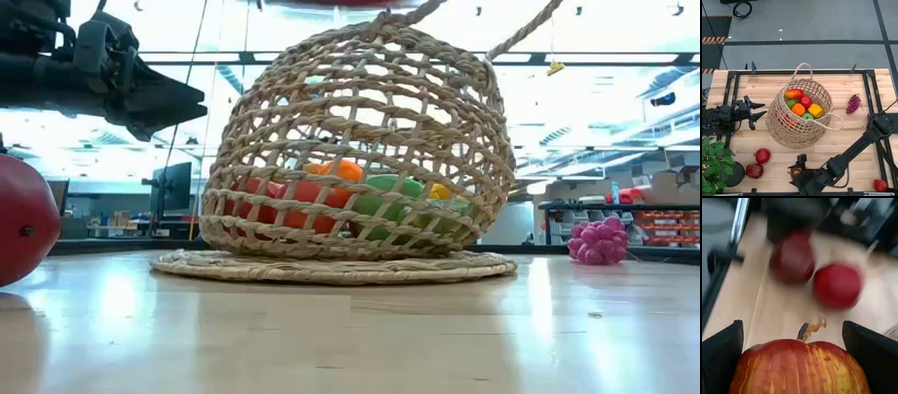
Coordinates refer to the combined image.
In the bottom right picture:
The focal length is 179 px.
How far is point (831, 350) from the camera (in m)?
0.08
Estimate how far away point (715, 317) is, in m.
0.25
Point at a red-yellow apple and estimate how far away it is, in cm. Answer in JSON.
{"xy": [796, 366], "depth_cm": 7.0}
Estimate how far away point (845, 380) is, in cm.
7.1
